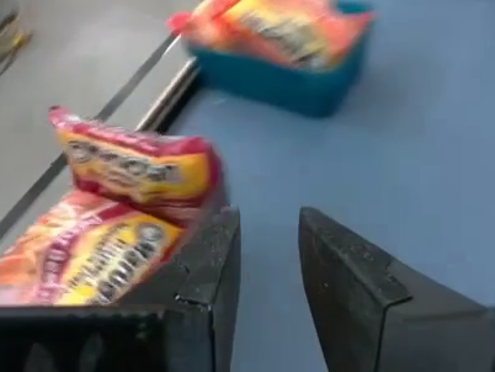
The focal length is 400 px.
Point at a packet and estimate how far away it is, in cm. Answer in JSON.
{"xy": [154, 173], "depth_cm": 27.8}
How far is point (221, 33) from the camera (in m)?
0.406
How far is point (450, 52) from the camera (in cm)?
44.0
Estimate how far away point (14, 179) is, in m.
1.699
